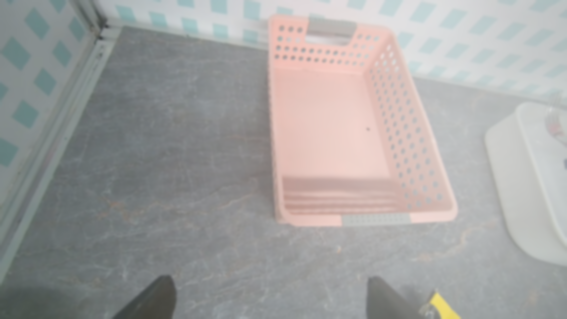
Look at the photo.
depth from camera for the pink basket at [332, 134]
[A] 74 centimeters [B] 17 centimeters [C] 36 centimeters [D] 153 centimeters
[C]
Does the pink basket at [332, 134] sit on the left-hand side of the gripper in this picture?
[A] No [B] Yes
[A]
